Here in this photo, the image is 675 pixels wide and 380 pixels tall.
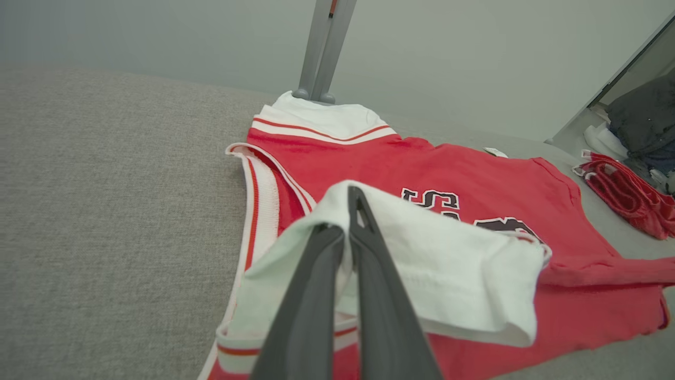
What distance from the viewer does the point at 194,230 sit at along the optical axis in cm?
16.0

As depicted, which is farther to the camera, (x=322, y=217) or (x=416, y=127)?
(x=416, y=127)

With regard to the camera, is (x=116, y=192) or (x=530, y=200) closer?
(x=116, y=192)

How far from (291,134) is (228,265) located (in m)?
0.134

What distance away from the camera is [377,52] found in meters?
0.612

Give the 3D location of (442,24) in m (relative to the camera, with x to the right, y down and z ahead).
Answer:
(0.240, -0.364, 0.593)

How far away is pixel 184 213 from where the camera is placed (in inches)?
6.53

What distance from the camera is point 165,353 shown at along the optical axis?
11.5 cm

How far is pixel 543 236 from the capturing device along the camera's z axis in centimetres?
25.5

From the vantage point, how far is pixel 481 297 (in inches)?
3.96

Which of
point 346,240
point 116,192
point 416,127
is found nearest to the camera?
point 346,240

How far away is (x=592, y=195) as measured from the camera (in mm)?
404

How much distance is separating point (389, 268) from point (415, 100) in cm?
74.1

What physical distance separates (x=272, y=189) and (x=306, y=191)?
27mm

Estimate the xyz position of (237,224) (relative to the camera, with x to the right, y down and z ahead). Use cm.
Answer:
(-6.9, 3.0, 17.2)

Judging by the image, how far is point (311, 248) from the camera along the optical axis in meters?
0.075

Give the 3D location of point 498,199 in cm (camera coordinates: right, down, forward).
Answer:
(17.2, 2.2, 27.5)

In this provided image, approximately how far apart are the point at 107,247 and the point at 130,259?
1.5cm

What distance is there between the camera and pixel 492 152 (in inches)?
15.32

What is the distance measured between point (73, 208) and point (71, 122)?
0.095 metres

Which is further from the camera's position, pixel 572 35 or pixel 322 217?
pixel 572 35

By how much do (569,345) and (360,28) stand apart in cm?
61.3

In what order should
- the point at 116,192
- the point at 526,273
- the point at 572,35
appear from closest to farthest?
the point at 526,273, the point at 116,192, the point at 572,35
